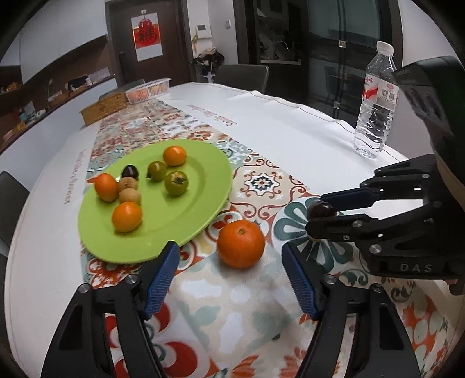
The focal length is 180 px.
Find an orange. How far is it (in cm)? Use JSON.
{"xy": [241, 239], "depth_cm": 13.0}
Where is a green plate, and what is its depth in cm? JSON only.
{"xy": [168, 217], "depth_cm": 18.4}
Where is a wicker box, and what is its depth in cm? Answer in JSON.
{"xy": [115, 103], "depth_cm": 67.2}
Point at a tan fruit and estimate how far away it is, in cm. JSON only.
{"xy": [126, 183], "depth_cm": 19.8}
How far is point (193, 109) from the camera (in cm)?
47.5
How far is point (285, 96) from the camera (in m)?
2.120
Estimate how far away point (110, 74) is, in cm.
122.8
